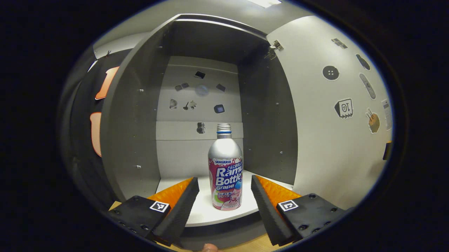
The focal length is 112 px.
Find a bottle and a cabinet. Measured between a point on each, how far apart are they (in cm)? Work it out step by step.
Bottle: at (225, 168), depth ≈ 17.6 cm
Cabinet: at (140, 115), depth ≈ 18.7 cm
Gap in the image plane ≈ 20.6 cm
Depth gap = 18.7 - 17.6 = 1.1 cm
Straight-line distance = √(gap in the image plane² + depth gap²) = √(20.6² + 1.1²) = 20.6 cm
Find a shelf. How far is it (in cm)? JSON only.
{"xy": [205, 210], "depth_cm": 16.8}
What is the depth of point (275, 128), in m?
0.313
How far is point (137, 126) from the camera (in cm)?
17.1
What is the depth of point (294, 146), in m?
0.245
